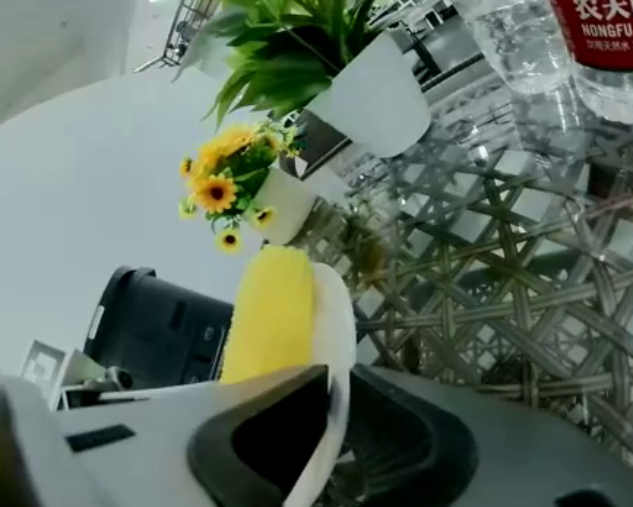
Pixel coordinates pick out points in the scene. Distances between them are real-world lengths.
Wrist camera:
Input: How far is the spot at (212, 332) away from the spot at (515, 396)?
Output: 109.7 centimetres.
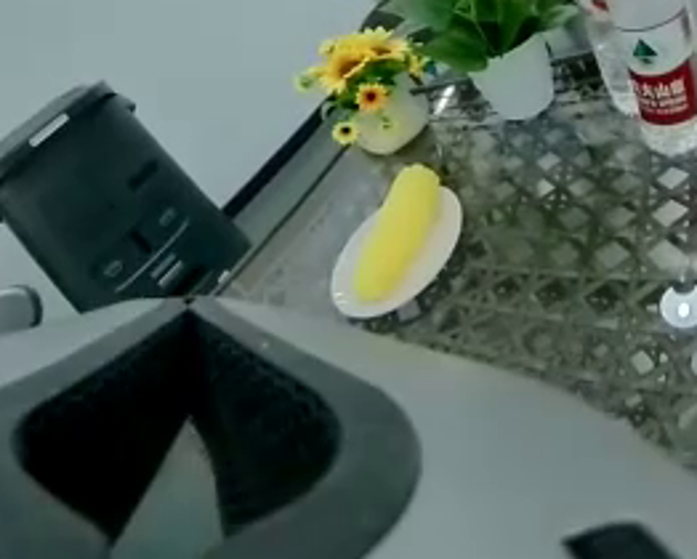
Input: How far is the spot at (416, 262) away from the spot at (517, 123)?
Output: 24.1 centimetres.
